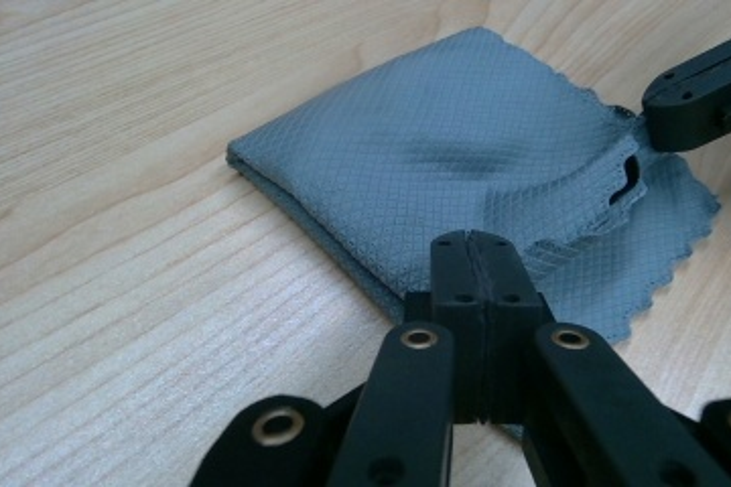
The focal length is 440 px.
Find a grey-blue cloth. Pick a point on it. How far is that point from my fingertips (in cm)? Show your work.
Where the fingertips would meet: at (462, 273), depth: about 11.4 cm
Grey-blue cloth: at (457, 141), depth: about 13.7 cm
Forward = object depth - fingertip depth = 13.7 - 11.4 = 2.3 cm
Right of the fingertips: about 0.1 cm
Down from the fingertips: about -4.0 cm
Distance = sqrt(forward^2 + right^2 + down^2) = sqrt(2.3^2 + 0.1^2 + (-4.0)^2) = 4.6 cm
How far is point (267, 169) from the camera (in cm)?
12.3
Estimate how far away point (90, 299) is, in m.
0.115
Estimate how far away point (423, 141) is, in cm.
13.4
